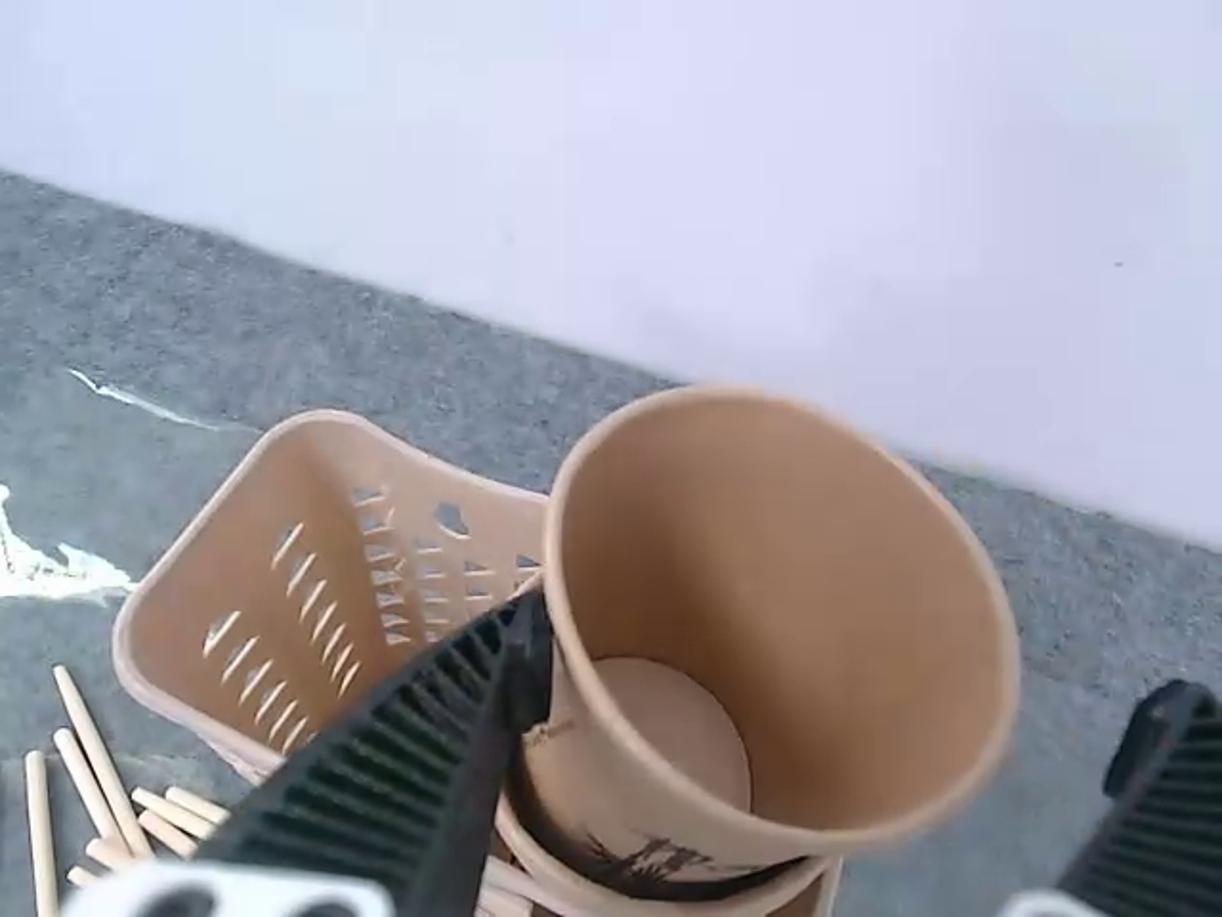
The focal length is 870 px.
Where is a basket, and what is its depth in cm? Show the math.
Location: (210, 629)
Opposite edges: (134, 698), (454, 466)
Size in the image = sqrt((454 - 134)^2 + (698 - 466)^2) = 395 px
Actual size: about 8.3 cm
Distance from the camera = focal length * actual size / size in the image = 870 * 8.3 / 395 = 18.3 cm
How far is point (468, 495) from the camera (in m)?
0.215
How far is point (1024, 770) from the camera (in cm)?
33.8
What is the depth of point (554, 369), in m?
0.420
